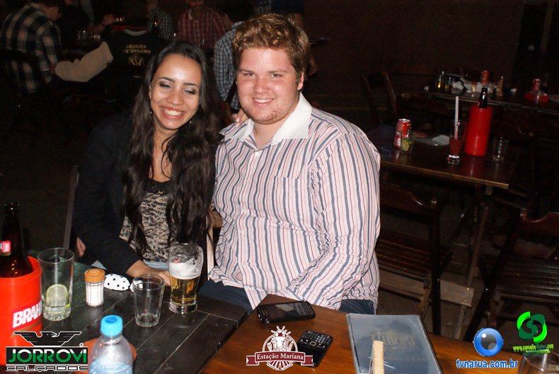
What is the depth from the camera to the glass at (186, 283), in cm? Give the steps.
Edges: (186, 243), (186, 313)
Real size parallel to the image plane ≈ 15.2 cm
Apparent size = 313 − 243 = 70 px
Focal length ≈ 610 px
Distance from the camera = focal length × real size / apparent size = 610 × 15.2 / 70 = 132.5 cm
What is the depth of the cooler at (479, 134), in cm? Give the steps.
Edges: (481, 107), (474, 156)
Real size parallel to the image plane ≈ 23.9 cm
Apparent size = √((481 − 474)² + (156 − 107)²) = 49 px
Distance from the camera = focal length × real size / apparent size = 610 × 23.9 / 49 = 297.5 cm
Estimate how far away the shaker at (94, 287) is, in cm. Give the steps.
Edges: (94, 267), (94, 307)
Real size parallel to the image plane ≈ 8.4 cm
Apparent size = 307 − 267 = 40 px
Distance from the camera = focal length × real size / apparent size = 610 × 8.4 / 40 = 128.1 cm
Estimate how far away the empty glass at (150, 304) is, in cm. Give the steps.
Edges: (150, 275), (140, 326)
Real size parallel to the image plane ≈ 10.7 cm
Apparent size = √((150 − 140)² + (326 − 275)²) = 52 px
Distance from the camera = focal length × real size / apparent size = 610 × 10.7 / 52 = 125.5 cm
